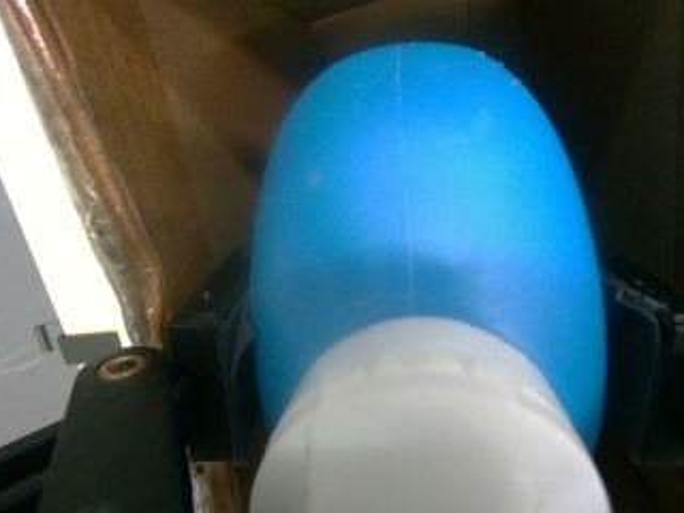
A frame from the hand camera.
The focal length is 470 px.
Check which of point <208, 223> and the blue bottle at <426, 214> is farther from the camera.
point <208, 223>
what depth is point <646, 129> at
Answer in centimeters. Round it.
9
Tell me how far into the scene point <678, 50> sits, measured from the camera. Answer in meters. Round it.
0.08
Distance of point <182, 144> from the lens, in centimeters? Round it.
9
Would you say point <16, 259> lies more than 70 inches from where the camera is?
no
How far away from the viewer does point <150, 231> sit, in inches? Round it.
3
